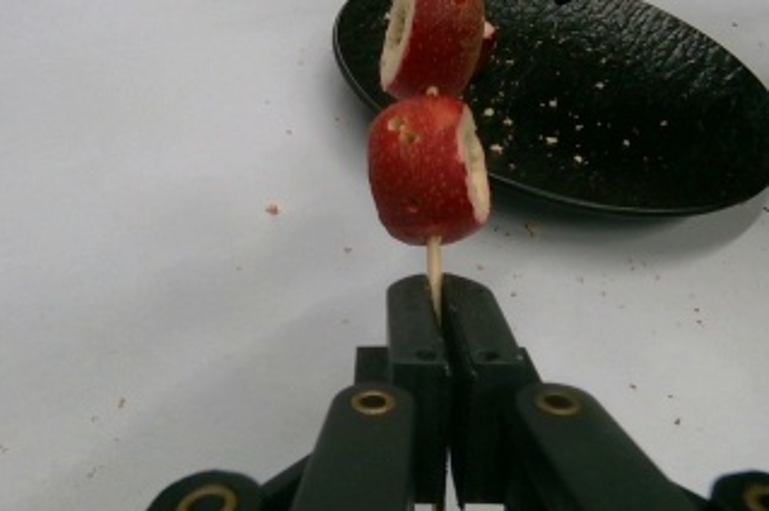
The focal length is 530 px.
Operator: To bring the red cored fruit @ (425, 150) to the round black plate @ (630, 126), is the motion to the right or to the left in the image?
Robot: right
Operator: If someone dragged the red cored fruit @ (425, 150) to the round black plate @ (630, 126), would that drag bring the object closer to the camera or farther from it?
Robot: farther
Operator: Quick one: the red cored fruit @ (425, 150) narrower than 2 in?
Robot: Yes.
